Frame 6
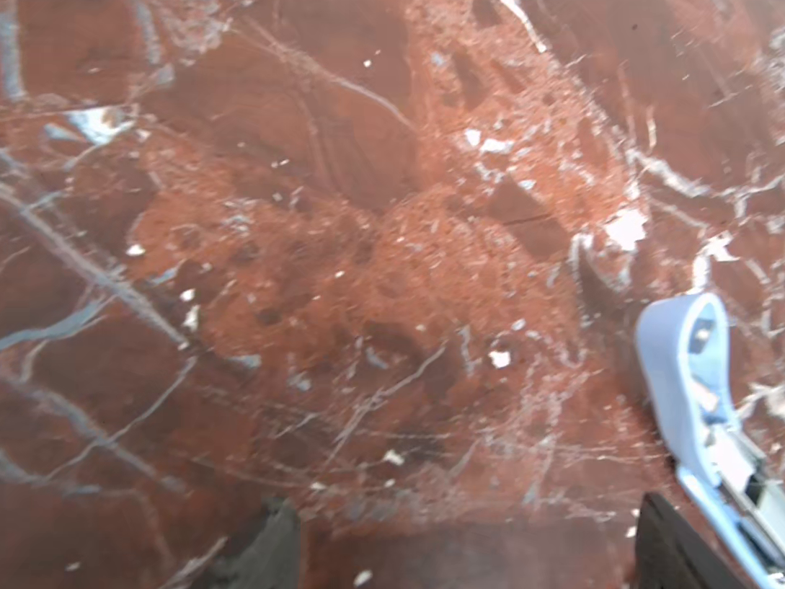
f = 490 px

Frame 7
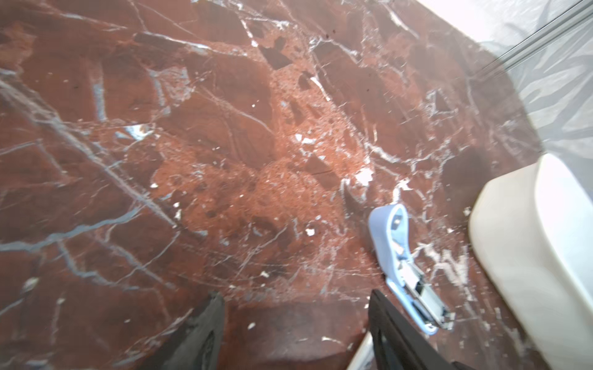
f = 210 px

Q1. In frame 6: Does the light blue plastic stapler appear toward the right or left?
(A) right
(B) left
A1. A

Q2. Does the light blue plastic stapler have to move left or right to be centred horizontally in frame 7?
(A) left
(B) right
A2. A

